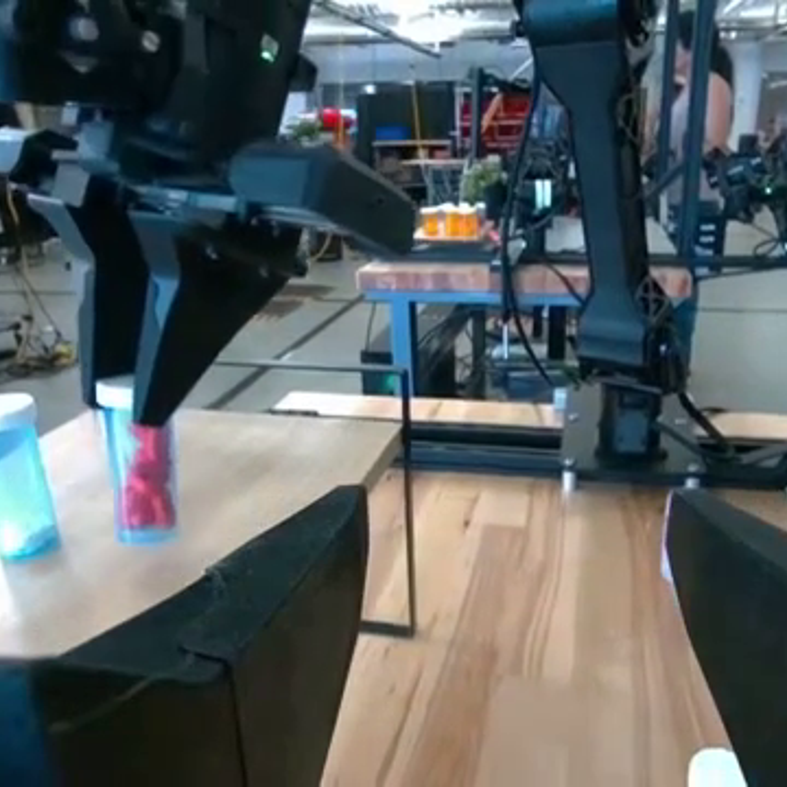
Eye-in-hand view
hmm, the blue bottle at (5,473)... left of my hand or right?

left

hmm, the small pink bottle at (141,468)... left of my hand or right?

left

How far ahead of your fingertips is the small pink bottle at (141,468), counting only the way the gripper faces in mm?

147

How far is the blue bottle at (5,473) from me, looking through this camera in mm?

274

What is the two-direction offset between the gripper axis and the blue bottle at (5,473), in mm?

192 left, 65 down

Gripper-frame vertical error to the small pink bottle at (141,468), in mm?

62 down

